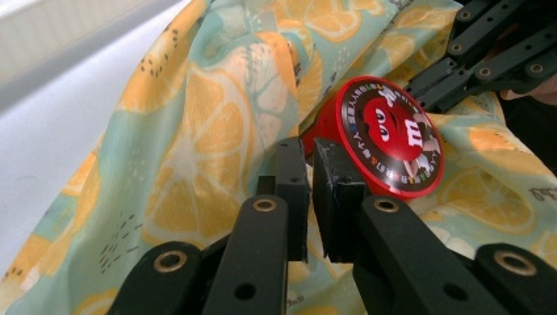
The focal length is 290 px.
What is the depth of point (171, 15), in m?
0.203
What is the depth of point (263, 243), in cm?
6.1
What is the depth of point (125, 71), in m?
0.173
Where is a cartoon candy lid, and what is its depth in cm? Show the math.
Location: (372, 117)
Endpoints: (327, 104), (441, 173)
Size in pixels = √((441 - 327)² + (173 - 104)²) = 133 px
Physical size ≈ 6.4 cm
Distance from the camera = focal length · physical size / size in pixels = 290 · 6.4 / 133 = 14.0 cm
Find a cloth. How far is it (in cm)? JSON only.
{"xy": [188, 180], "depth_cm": 9.4}
